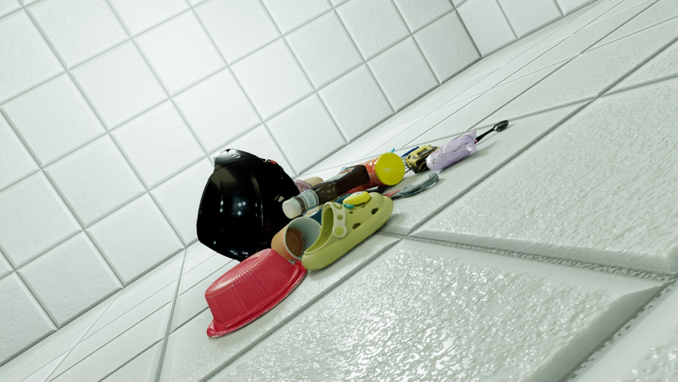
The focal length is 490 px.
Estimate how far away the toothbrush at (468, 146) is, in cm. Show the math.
Edge pixels: (426, 165), (508, 123)
Physical span across the view ≈ 18.4 cm
Span in the image = √((508 - 426)² + (165 - 123)²) = 92 px
Depth = focal length × physical span / span in the image = 490 × 18.4 / 92 = 98.0 cm
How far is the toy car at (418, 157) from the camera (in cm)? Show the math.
Edge pixels: (404, 164), (438, 147)
Physical span across the view ≈ 8.2 cm
Span in the image = √((438 - 404)² + (164 - 147)²) = 38 px
Depth = focal length × physical span / span in the image = 490 × 8.2 / 38 = 105.7 cm
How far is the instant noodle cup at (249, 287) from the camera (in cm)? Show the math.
Edge pixels: (206, 334), (303, 266)
Physical span across the view ≈ 19.7 cm
Span in the image = √((303 - 206)² + (334 - 266)²) = 118 px
Depth = focal length × physical span / span in the image = 490 × 19.7 / 118 = 81.8 cm
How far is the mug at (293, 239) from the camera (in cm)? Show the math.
Edge pixels: (310, 217), (281, 255)
Physical span across the view ≈ 9.0 cm
Span in the image = √((310 - 281)² + (255 - 217)²) = 48 px
Depth = focal length × physical span / span in the image = 490 × 9.0 / 48 = 91.9 cm
